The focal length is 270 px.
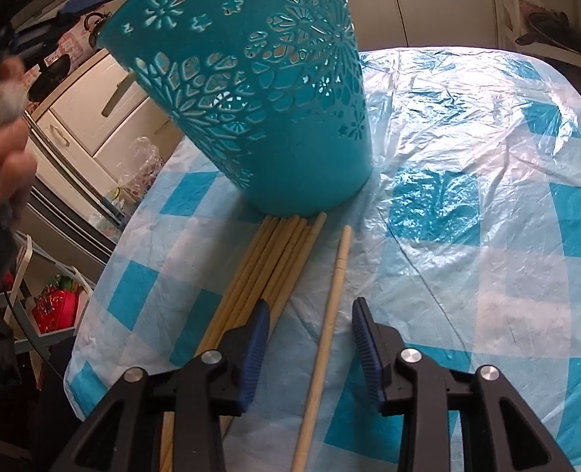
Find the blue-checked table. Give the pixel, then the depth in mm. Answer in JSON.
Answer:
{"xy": [506, 195], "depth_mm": 123}

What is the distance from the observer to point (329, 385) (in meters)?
0.111

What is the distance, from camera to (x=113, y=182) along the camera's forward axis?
0.976 meters

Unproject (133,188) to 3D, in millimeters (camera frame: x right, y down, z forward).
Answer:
(-600, -183, 874)

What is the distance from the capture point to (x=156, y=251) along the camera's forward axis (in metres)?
0.219

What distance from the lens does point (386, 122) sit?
19.7 centimetres

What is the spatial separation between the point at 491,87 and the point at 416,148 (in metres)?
0.137

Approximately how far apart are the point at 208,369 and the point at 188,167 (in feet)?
0.821

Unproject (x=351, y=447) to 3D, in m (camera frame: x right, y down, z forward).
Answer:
(0.025, 0.094, 0.088)

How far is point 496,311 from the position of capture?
0.096 meters

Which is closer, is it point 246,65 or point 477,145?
point 246,65

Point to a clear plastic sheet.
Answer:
(463, 95)

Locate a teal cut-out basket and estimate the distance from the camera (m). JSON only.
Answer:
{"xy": [264, 95], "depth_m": 0.102}

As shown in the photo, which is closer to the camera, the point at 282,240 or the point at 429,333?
the point at 429,333

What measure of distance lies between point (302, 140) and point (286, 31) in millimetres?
57

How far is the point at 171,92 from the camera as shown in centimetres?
9.6

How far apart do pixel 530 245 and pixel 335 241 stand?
11.8cm

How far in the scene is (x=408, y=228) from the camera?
0.141m

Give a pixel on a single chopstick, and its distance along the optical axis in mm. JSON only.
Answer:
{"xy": [327, 342], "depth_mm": 122}

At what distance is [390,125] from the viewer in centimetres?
19.3
